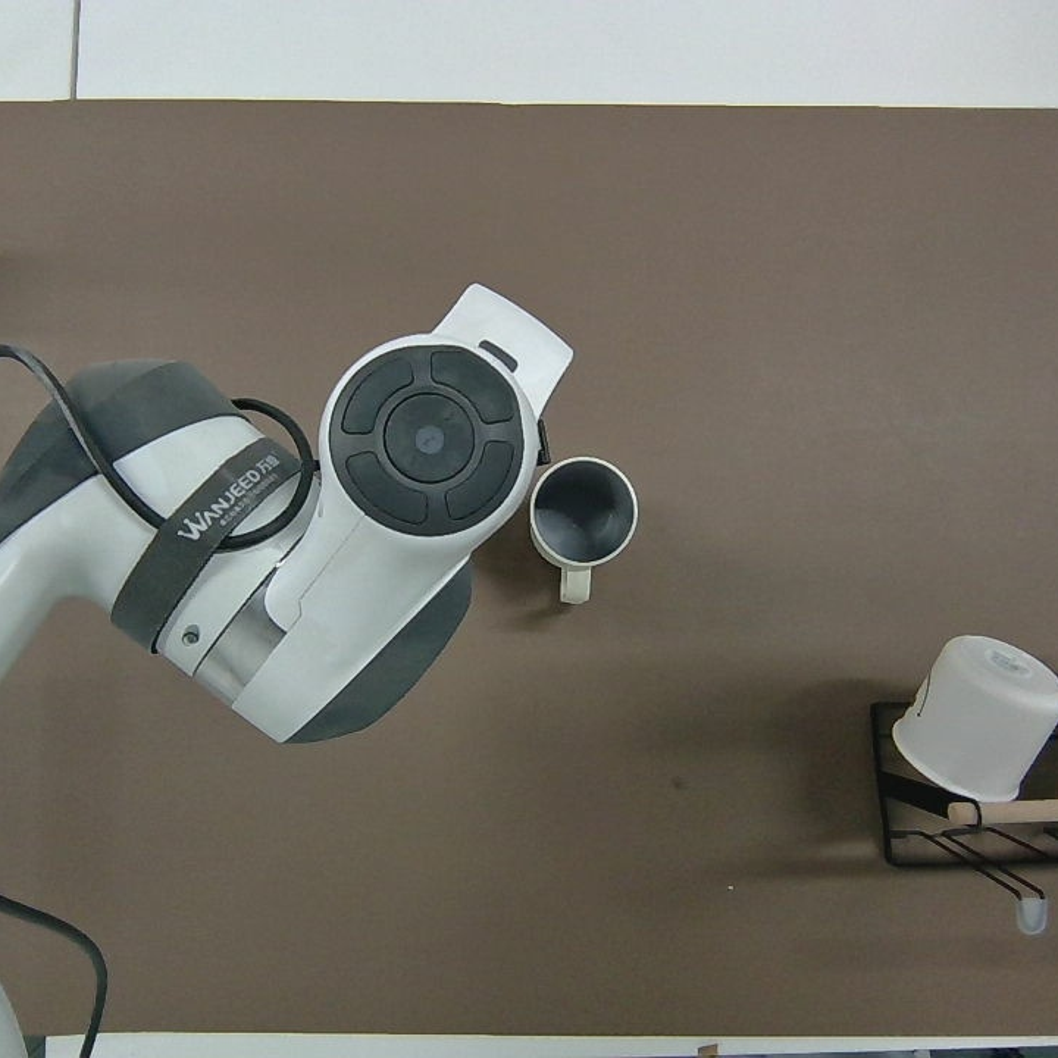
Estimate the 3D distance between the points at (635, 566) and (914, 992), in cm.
41.0
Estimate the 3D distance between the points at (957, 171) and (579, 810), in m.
0.647
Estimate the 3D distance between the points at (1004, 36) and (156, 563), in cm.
91.8
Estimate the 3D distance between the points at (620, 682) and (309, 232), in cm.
47.5
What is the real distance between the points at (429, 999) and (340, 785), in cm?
18.5
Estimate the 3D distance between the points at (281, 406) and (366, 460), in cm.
55.4
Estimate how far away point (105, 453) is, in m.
0.370
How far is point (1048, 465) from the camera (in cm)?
85.6
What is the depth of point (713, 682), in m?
0.842
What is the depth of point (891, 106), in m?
0.901
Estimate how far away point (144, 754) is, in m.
0.840
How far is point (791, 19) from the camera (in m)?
0.915
